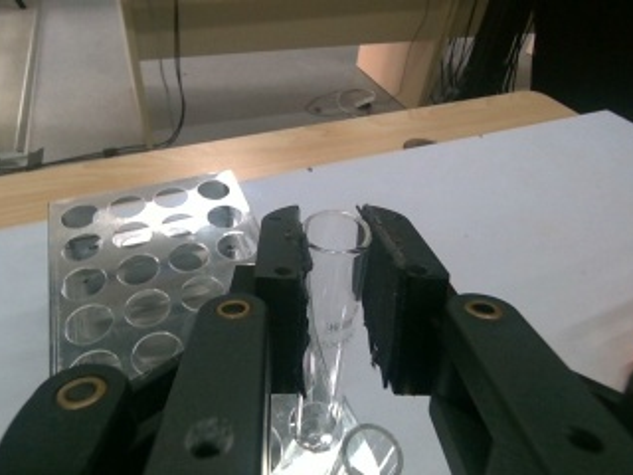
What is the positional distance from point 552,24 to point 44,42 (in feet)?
7.805

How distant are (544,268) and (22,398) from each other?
0.348m

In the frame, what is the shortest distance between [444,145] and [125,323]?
0.365 metres

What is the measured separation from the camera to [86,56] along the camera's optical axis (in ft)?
6.957

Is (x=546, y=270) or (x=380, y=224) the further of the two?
(x=546, y=270)

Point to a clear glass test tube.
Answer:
(333, 287)

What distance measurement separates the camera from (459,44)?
167.6 centimetres

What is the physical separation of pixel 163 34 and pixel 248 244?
4.379 feet

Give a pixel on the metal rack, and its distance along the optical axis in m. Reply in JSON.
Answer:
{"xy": [133, 268], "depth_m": 0.191}

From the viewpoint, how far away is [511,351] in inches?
2.60

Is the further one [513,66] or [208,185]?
[513,66]

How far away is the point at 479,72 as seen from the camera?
1405mm

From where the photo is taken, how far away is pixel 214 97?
74.08 inches

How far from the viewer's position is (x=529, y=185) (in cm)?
40.7

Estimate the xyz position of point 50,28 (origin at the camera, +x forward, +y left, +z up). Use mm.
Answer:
(2366, 1541, 1210)

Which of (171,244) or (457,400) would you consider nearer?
(457,400)

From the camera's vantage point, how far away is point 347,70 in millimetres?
2220

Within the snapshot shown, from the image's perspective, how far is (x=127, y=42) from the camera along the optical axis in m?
1.312

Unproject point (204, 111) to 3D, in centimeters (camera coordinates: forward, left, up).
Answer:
(177.4, 47.2, 52.8)
